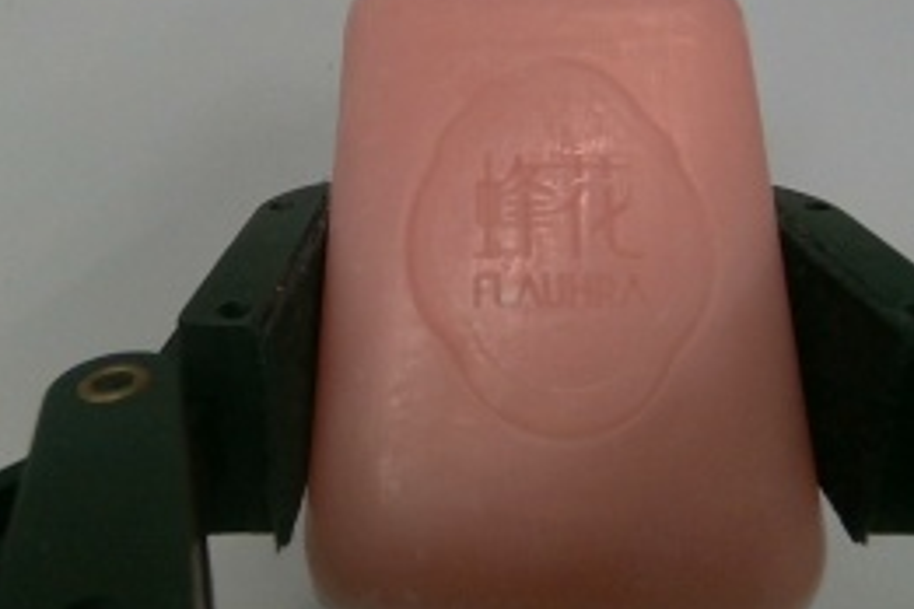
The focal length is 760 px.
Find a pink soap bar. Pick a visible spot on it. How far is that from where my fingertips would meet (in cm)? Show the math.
Where the fingertips would meet: at (524, 246), depth: about 11.4 cm
Pink soap bar: at (565, 467), depth: about 7.2 cm
Ahead = object depth - fingertip depth = 7.2 - 11.4 = -4.2 cm
Right of the fingertips: about 0.1 cm
Down from the fingertips: about 1.8 cm
Distance = sqrt(ahead^2 + right^2 + down^2) = sqrt((-4.2)^2 + 0.1^2 + 1.8^2) = 4.6 cm
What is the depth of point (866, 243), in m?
0.082
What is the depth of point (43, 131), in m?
0.167
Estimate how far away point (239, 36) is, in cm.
17.8
